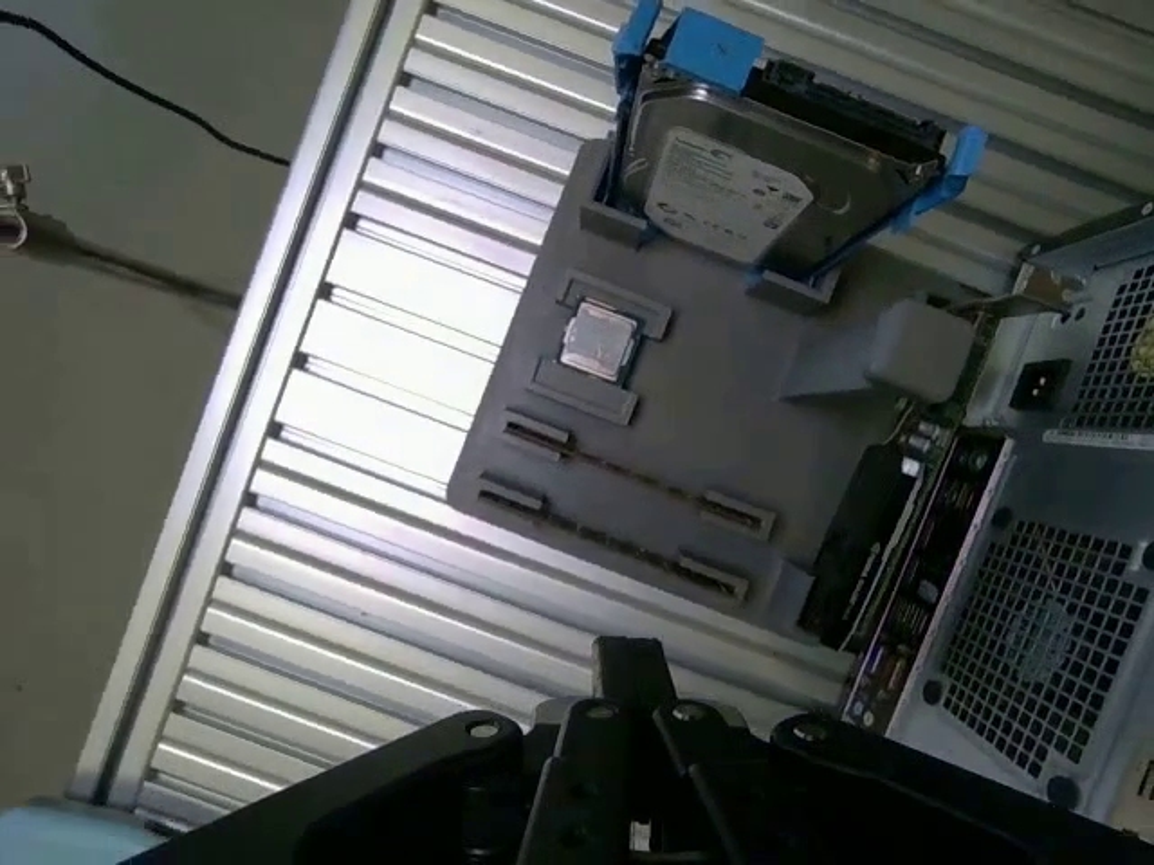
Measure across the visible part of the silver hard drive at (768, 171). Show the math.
True span ≈ 10.5 cm
Opposite edges: (624, 139), (904, 202)
Span in pixels = √((904 - 624)² + (202 - 139)²) = 287 px
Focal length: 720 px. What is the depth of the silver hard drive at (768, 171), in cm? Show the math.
Depth = focal length × true span / span in pixels = 720 × 10.5 / 287 = 26.3 cm
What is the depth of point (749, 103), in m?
0.220
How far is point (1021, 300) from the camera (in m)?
0.257
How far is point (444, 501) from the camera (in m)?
0.376
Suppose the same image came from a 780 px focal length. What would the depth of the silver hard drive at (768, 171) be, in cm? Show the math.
Depth = focal length × true span / span in pixels = 780 × 10.5 / 287 = 28.5 cm
